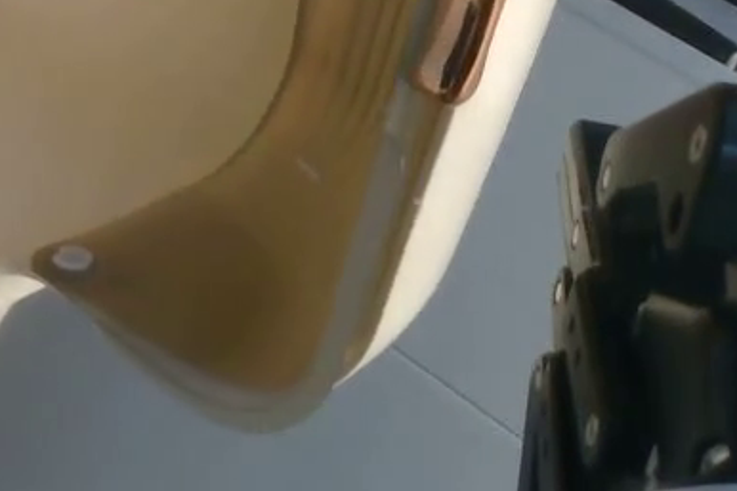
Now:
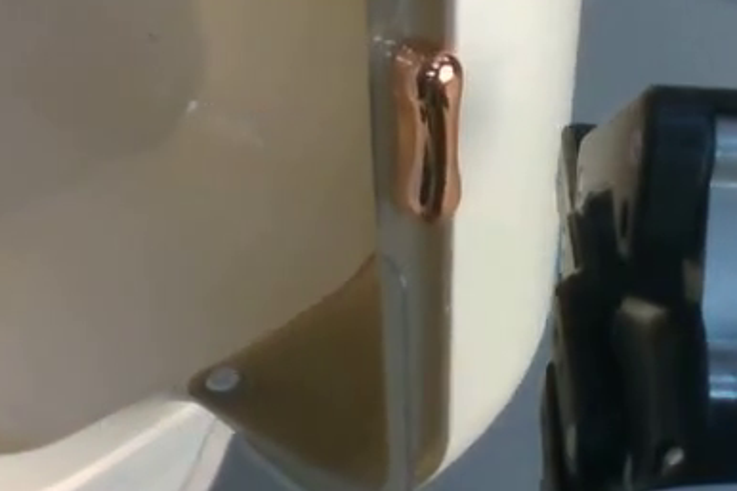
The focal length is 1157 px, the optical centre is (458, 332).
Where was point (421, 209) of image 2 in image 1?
[440, 89]
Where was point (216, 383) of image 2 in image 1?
[66, 260]
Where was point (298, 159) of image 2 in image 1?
[157, 34]
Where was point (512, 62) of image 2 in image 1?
out of view
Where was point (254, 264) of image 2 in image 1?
[101, 139]
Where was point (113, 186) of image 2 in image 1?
out of view
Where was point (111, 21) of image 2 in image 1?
out of view
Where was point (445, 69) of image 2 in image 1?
out of view
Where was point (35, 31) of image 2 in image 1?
out of view
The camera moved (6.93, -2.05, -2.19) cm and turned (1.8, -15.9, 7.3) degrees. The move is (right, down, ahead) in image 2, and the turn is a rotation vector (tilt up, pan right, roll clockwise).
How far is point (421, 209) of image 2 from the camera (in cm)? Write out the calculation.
Same point in image 1: (440, 89)
Lens distortion: small
With the camera's turn undone = (440, 89) rotated by (-1.8, 15.9, -7.3) degrees = (737, 103)
Shift in x = 737 − 421 = 316 px
Pixels from centre = 737 − 458 = 279 px
Depth = (focal length × move right − pixels from centre × move ahead) / shift = (1157 × 6.93 − 279 × (-2.19)) / 316 = (8018.01 − (-611.01)) / 316 = 8629.02 / 316 = 27.3 cm
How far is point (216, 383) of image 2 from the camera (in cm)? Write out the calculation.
Same point in image 1: (66, 260)
Lens distortion: small
With the camera's turn undone = (66, 260) rotated by (-1.8, 15.9, -7.3) degrees = (397, 327)
Shift in x = 397 − 216 = 181 px
Pixels from centre = 397 − 458 = -61 px
Depth = (focal length × move right − pixels from centre × move ahead) / shift = (1157 × 6.93 − (-61) × (-2.19)) / 181 = (8018.01 − 133.59) / 181 = 7884.42 / 181 = 43.6 cm
